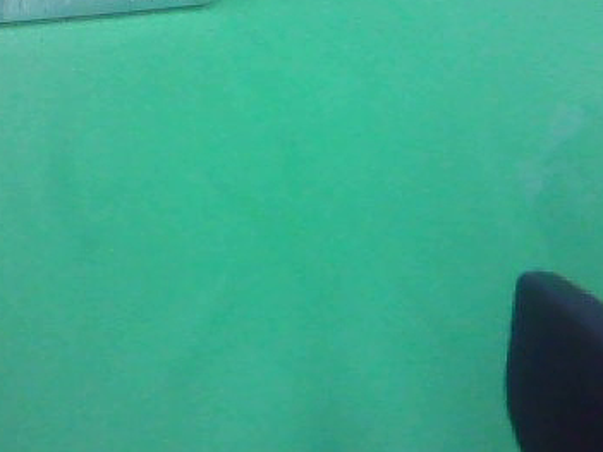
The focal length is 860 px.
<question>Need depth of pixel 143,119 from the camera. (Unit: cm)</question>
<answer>39.3 cm, roughly.</answer>
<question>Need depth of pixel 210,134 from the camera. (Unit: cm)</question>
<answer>39.0 cm, roughly.</answer>
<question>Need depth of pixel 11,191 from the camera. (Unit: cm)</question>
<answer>37.3 cm, roughly.</answer>
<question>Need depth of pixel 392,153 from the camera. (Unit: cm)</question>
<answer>38.7 cm, roughly.</answer>
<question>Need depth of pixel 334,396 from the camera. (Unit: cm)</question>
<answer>33.8 cm, roughly.</answer>
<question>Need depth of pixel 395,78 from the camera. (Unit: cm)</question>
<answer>40.7 cm, roughly.</answer>
